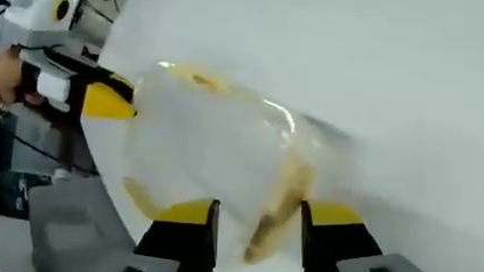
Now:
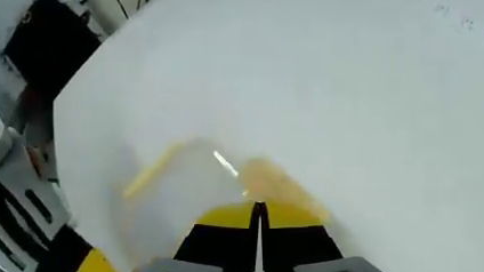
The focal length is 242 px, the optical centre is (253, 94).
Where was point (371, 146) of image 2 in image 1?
[307, 13]
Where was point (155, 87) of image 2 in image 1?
[145, 57]
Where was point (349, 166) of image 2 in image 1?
[293, 36]
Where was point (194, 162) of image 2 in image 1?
[181, 93]
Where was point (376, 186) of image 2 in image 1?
[321, 43]
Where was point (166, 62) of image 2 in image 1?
[147, 35]
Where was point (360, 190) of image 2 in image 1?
[307, 51]
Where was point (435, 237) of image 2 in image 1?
[404, 71]
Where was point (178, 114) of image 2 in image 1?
[163, 66]
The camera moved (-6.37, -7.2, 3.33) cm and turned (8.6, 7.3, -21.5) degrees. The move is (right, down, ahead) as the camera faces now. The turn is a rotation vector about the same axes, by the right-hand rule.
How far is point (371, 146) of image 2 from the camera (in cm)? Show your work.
Same point in image 1: (307, 13)
Lens distortion: too large to triangulate
Depth: about 19.5 cm
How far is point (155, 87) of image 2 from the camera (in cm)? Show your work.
Same point in image 1: (145, 57)
Lens distortion: too large to triangulate
Depth: about 33.8 cm
